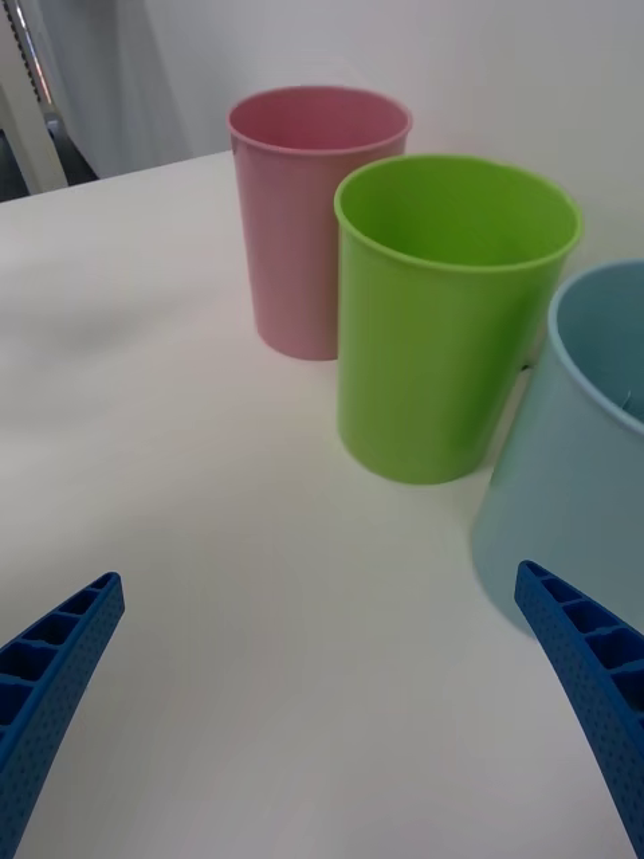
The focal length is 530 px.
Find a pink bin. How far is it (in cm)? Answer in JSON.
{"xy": [289, 163], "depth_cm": 41.4}
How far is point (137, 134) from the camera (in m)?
1.644
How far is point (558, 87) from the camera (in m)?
0.438
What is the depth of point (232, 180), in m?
0.871
